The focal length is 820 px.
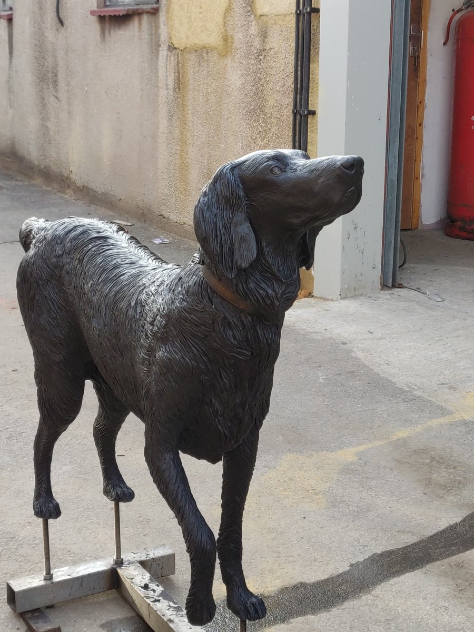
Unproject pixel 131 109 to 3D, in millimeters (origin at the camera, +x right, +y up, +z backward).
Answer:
(-1112, 2187, -8719)

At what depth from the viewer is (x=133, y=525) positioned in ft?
11.4

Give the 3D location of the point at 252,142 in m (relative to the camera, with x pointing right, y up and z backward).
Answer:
(0.13, 1.52, -7.23)

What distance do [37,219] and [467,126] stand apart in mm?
6668

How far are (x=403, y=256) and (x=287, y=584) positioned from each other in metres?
4.94

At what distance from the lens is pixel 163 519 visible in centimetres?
353

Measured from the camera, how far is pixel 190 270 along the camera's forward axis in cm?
215

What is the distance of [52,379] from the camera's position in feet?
8.61

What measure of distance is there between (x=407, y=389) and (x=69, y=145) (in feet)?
20.7

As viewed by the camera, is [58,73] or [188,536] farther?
[58,73]

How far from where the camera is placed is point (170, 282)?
2.23m

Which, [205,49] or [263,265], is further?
[205,49]

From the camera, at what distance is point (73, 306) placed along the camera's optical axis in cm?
254

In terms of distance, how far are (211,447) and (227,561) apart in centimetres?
41

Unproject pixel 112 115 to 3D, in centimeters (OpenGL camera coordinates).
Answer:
(-136, 220, -902)

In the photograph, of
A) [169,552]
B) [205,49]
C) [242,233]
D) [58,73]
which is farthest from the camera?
[58,73]

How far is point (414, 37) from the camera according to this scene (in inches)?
335

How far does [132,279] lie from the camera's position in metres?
2.39

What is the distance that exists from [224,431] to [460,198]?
708 centimetres

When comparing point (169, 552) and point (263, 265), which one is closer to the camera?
point (263, 265)

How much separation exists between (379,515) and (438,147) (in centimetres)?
625

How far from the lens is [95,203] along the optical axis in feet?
31.7

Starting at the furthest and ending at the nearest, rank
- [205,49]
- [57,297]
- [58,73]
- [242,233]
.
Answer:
1. [58,73]
2. [205,49]
3. [57,297]
4. [242,233]
